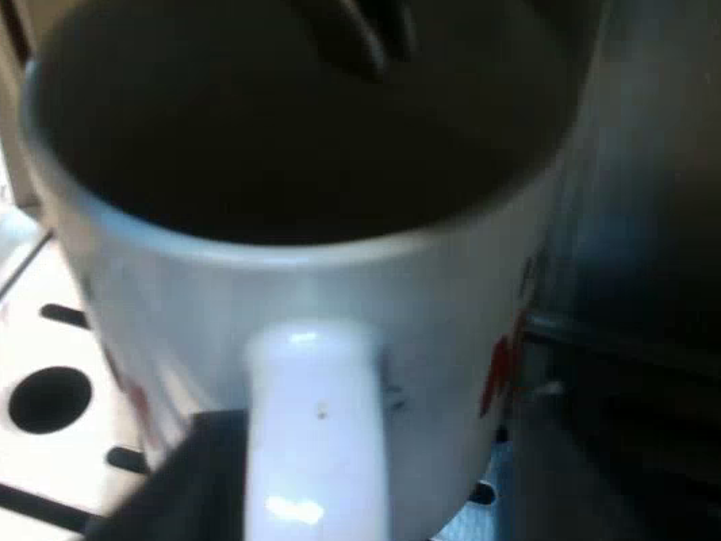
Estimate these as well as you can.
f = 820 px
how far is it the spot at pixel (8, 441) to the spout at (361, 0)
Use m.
approx. 0.135 meters
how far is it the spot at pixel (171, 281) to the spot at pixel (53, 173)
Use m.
approx. 0.022 meters
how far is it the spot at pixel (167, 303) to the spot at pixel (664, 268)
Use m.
approx. 0.122 meters
